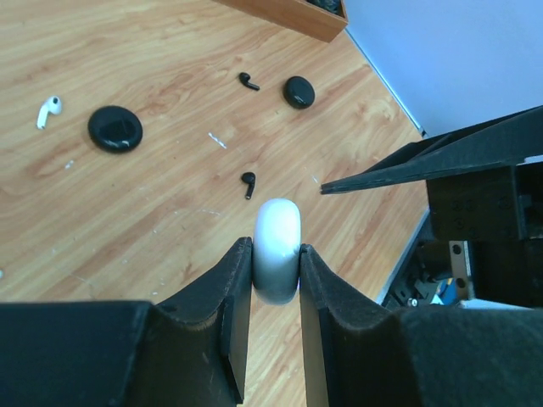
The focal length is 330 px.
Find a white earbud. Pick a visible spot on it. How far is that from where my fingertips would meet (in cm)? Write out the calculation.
Where the fingertips would meet: at (275, 247), depth ≈ 14.9 cm
White earbud: at (49, 110), depth ≈ 30.1 cm
Ahead = object depth − fingertip depth = 30.1 − 14.9 = 15.2 cm
Right of the fingertips ≈ -20.8 cm
Down from the fingertips ≈ -10.7 cm
Straight-line distance = √(ahead² + right² + down²) = √(15.2² + (-20.8)² + (-10.7)²) = 27.9 cm
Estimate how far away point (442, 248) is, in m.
0.477
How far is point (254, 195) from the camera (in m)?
0.398
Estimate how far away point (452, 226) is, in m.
0.189
